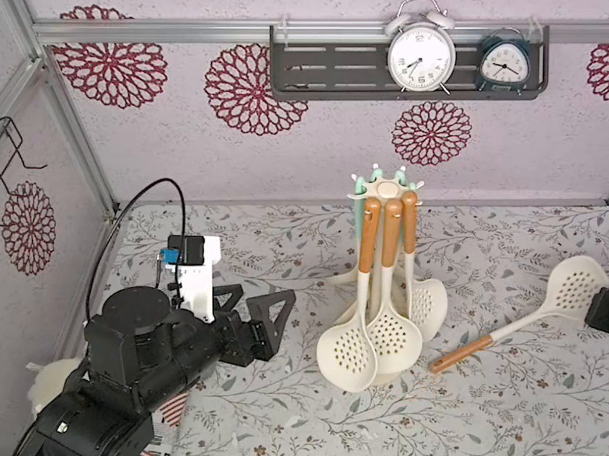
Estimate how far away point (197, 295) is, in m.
0.56
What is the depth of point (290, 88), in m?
1.05
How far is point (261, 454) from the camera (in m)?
0.88
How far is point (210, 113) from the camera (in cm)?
109.2
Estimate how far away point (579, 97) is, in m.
1.08
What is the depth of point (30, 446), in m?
0.44
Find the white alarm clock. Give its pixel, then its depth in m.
(422, 52), 0.889 m
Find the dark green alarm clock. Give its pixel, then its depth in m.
(506, 64), 0.913 m
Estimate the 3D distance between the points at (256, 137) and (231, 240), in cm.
22.8
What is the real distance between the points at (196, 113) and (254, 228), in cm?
27.2
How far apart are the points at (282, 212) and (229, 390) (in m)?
0.44
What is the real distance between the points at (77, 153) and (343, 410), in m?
0.76
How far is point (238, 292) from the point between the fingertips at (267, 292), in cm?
4.3
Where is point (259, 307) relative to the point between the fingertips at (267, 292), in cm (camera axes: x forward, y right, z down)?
-9.8, 0.4, 0.9
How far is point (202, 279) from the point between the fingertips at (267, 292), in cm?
11.0
